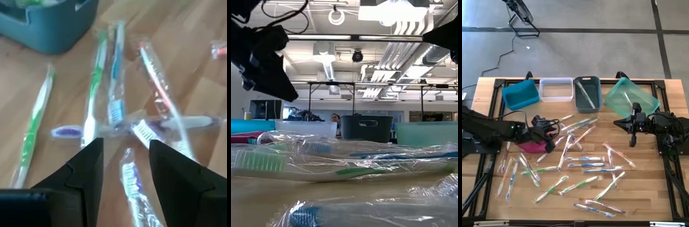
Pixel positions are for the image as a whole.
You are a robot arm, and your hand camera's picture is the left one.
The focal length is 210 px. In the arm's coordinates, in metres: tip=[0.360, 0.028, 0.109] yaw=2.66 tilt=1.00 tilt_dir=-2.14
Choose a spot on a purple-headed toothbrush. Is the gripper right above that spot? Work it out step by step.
Purple-headed toothbrush: pixel (68, 132)
Where the gripper would land: (105, 199)
Error right in the image: about -0.039 m
Error up in the image: about 0.060 m
Image right, in the arm's axes = (cos(yaw), sin(yaw)) = (cos(2.66), sin(2.66)) = (-0.886, 0.463)
Image up, in the arm's axes = (-sin(yaw), cos(yaw)) = (-0.463, -0.886)
Move = error right * image right + error up * image up = -0.039 * (-0.886, 0.463) + 0.060 * (-0.463, -0.886) = (0.007, -0.071) m
Target = tip + move = (0.360, 0.028) + (0.007, -0.071) = (0.367, -0.043) m
Distance to move = sqrt(0.007^2 + (-0.071)^2) = 0.071 m
Lined up (within 0.02 m)? 0.071 >= 0.02, so no
